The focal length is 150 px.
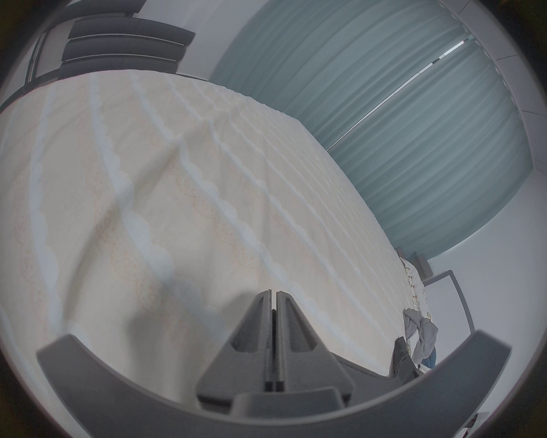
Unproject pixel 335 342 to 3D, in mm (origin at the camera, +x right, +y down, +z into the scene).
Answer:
(78, 154, 142)

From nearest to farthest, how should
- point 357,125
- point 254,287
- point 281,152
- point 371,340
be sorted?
point 254,287 < point 371,340 < point 281,152 < point 357,125

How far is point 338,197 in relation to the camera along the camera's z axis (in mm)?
461

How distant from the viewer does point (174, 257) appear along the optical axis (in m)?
0.092

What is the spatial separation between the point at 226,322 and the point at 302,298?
8.7 centimetres

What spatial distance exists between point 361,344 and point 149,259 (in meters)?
0.300

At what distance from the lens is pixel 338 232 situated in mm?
303

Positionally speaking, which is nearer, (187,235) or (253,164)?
(187,235)

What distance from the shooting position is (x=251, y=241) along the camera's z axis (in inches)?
5.74

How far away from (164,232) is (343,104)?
1457 millimetres

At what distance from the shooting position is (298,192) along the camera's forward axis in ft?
0.893

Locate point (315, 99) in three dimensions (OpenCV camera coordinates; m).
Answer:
(0.372, -1.024, 1.024)

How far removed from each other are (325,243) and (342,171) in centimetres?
87.1

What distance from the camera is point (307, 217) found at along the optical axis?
0.245m

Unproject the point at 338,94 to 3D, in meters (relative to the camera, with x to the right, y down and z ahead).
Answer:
(0.550, -1.038, 0.933)

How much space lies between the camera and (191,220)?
0.114m

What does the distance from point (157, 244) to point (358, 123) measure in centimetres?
144.8

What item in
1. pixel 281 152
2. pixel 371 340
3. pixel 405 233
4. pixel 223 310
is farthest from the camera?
pixel 405 233

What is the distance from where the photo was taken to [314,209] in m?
0.282

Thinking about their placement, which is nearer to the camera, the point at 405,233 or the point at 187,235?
the point at 187,235

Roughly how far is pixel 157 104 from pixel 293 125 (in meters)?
0.697

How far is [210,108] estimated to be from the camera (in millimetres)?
236

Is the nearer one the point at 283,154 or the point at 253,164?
the point at 253,164
